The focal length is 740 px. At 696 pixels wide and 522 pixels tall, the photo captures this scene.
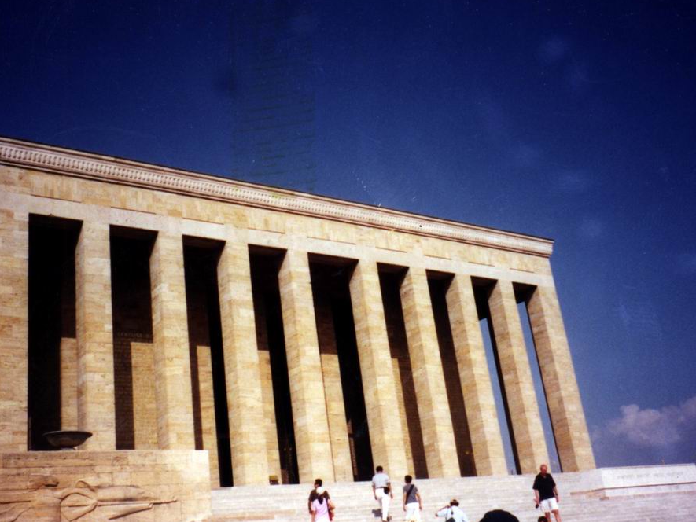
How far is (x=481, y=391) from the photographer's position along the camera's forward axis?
2463 cm

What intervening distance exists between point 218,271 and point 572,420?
13.7 metres

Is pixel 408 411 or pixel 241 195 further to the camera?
pixel 408 411

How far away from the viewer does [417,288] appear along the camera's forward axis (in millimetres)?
24538

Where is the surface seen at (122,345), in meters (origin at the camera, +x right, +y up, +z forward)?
(-6.70, -2.51, 21.53)

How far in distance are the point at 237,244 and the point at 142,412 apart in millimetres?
5596

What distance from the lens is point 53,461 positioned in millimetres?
12263

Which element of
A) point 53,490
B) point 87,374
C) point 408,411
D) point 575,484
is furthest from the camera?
point 408,411

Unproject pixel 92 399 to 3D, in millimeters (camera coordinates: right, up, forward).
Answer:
(-6113, -3322, 17287)

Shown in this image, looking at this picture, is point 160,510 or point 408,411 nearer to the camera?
point 160,510

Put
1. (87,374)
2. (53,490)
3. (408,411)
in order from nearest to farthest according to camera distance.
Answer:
(53,490) < (87,374) < (408,411)

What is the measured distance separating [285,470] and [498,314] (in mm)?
9451

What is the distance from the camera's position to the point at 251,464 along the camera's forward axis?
19.0 m

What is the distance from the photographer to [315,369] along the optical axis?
830 inches

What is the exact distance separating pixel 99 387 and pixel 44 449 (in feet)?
14.9

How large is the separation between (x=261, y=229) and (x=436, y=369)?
7301 millimetres

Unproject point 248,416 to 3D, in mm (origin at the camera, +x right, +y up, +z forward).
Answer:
(-2651, -4124, 19371)

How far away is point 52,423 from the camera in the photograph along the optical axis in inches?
793

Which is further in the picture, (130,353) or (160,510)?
(130,353)

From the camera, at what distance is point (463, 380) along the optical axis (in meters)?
25.1

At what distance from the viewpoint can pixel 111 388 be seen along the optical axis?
1764cm

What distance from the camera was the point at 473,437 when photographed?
80.8ft

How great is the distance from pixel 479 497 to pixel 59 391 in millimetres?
11524
